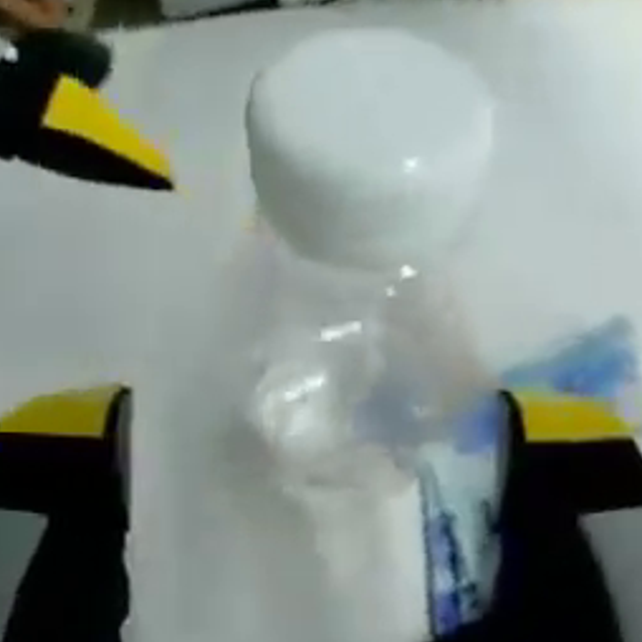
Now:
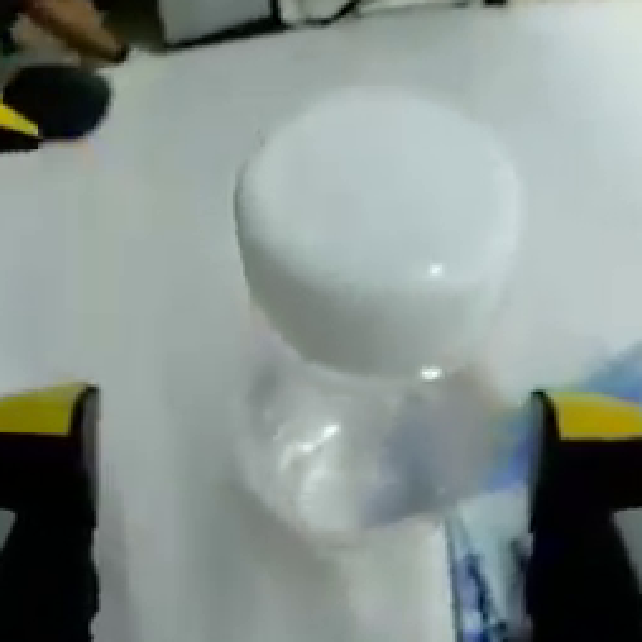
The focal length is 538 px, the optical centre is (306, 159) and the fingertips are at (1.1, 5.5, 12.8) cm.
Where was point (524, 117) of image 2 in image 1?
[514, 101]
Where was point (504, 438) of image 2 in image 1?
[476, 407]
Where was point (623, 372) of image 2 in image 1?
[596, 346]
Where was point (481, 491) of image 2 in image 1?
[454, 453]
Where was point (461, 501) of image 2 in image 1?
[435, 455]
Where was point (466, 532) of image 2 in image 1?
[439, 492]
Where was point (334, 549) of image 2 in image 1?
[315, 496]
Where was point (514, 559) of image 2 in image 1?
[485, 519]
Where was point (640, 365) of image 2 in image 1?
[614, 340]
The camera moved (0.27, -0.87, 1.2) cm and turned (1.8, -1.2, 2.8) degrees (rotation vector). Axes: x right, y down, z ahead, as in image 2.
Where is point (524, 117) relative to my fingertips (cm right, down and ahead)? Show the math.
In image 1: (514, 101)
Lens distortion: too large to triangulate
Estimated depth ≈ 33.2 cm
Right of the camera ≈ 14.3 cm
Down from the camera ≈ -2.8 cm
From the fingertips = (right, down, depth) − fingertips = (14.3, -2.8, 33.2) − (1.1, 5.5, 12.8) = (13.2, -8.3, 20.4) cm
If I closed now, would that point be between the fingertips? no
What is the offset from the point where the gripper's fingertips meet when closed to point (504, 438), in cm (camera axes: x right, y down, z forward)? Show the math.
In image 1: (476, 407)
Lens distortion: too large to triangulate
Estimated depth ≈ 18.0 cm
Right of the camera ≈ 7.7 cm
Down from the camera ≈ 10.9 cm
From the fingertips = (right, down, depth) − fingertips = (7.7, 10.9, 18.0) − (1.1, 5.5, 12.8) = (6.6, 5.4, 5.2) cm
If I closed now, would that point be between the fingertips? no
